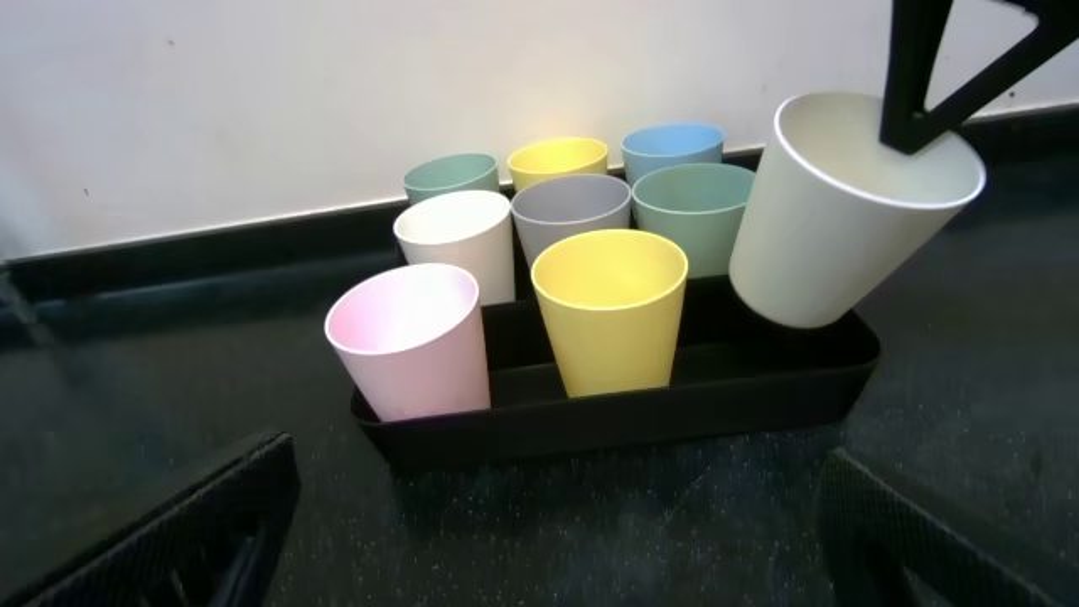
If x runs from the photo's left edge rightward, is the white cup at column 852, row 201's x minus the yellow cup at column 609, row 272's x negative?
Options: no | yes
no
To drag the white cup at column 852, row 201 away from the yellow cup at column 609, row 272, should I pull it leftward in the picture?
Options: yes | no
no
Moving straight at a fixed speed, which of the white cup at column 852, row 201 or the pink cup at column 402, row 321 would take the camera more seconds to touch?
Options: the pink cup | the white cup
the pink cup
